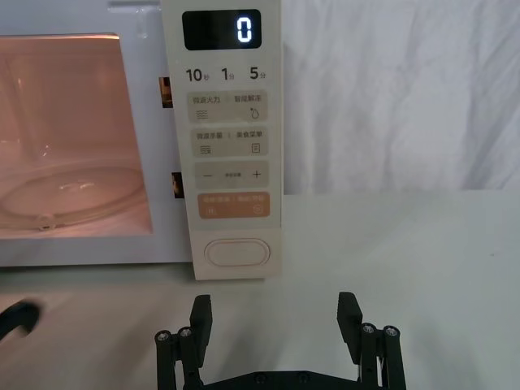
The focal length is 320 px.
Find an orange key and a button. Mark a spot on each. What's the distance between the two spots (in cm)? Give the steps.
Orange key: pixel (235, 205), depth ~ 26.1 cm
Button: pixel (237, 253), depth ~ 27.9 cm
Gap across the image ~ 4.1 cm
Depth gap = 27.9 - 26.1 = 1.8 cm
Distance = sqrt(gap across the image**2 + depth gap**2) = sqrt(4.1**2 + 1.8**2) = 4.5 cm
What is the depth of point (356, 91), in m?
0.520
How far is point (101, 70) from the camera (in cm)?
49.8
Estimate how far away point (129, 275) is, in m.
0.319
